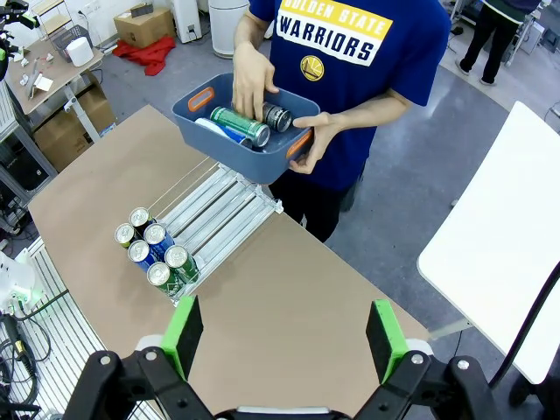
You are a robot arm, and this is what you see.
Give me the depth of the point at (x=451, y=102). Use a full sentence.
The point at (x=451, y=102) is at a depth of 2.35 meters.

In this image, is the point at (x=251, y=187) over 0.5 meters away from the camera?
yes

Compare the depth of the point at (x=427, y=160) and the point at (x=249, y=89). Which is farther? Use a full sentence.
Measured from the camera, the farther of the point at (x=427, y=160) and the point at (x=249, y=89) is the point at (x=427, y=160).

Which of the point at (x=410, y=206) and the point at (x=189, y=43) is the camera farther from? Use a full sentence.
Of the point at (x=410, y=206) and the point at (x=189, y=43), the one with the larger depth is the point at (x=189, y=43).

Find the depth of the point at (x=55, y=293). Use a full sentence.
Judging by eye, the point at (x=55, y=293) is 0.86 meters from the camera.

